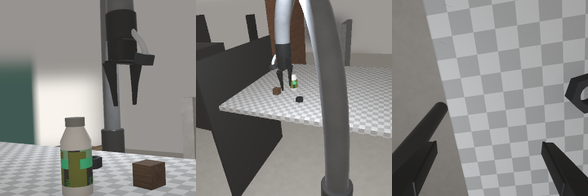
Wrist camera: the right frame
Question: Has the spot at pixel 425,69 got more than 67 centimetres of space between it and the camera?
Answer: yes

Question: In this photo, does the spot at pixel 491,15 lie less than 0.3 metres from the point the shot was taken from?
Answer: yes

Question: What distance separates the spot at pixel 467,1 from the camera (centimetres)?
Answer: 18.6 centimetres

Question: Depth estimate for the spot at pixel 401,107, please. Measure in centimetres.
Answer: 114.9 centimetres

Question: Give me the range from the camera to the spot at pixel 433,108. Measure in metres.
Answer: 1.021 metres

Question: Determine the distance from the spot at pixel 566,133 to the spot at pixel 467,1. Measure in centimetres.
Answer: 19.9 centimetres

